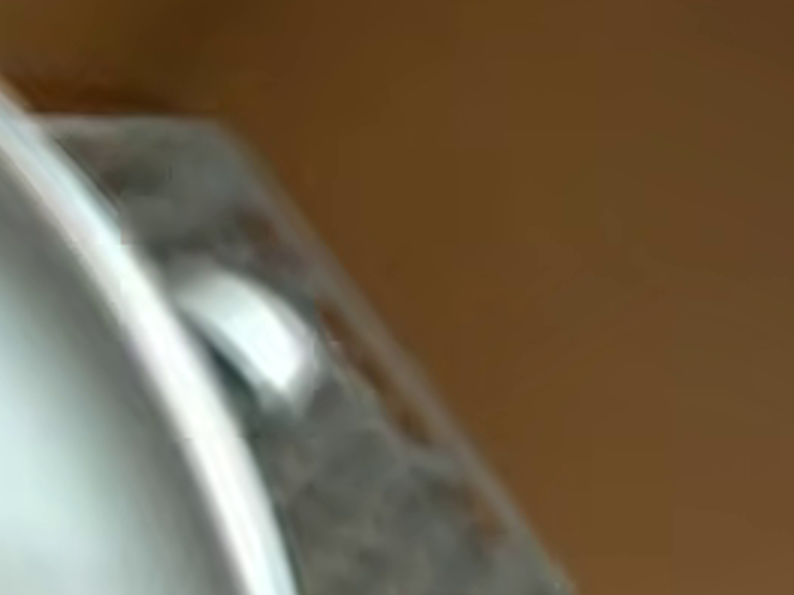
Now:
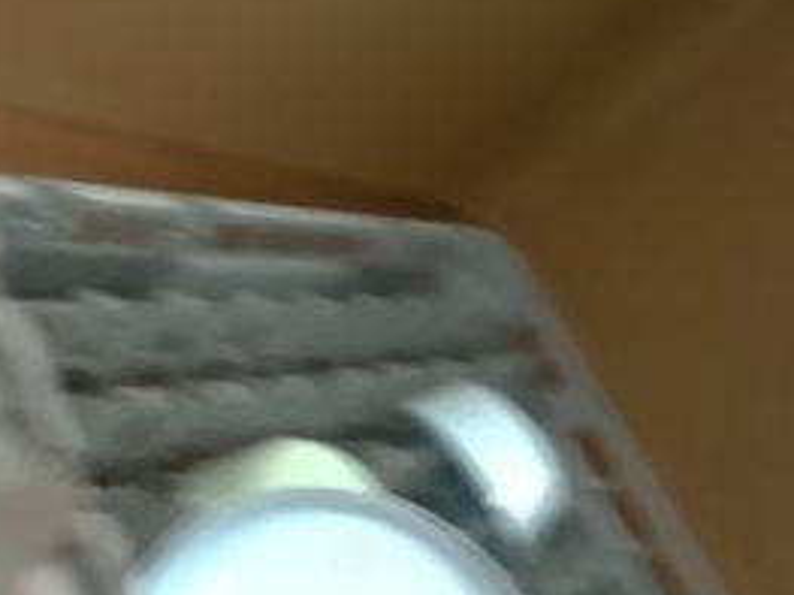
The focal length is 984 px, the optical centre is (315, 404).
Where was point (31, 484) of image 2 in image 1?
out of view
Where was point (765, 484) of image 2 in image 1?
[476, 315]
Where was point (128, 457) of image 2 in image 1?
out of view
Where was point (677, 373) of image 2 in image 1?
[390, 222]
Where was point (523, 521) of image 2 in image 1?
[279, 378]
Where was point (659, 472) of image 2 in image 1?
[385, 317]
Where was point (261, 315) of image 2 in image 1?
out of view
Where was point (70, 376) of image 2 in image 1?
out of view
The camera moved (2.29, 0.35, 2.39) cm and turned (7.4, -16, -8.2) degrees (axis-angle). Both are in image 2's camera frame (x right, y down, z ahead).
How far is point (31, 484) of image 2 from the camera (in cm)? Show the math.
Same point in image 1: out of view, so can't triangulate
Depth by eye ≈ 39.0 cm
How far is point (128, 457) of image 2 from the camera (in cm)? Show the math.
Same point in image 1: out of view, so can't triangulate
Depth by eye ≈ 46.8 cm
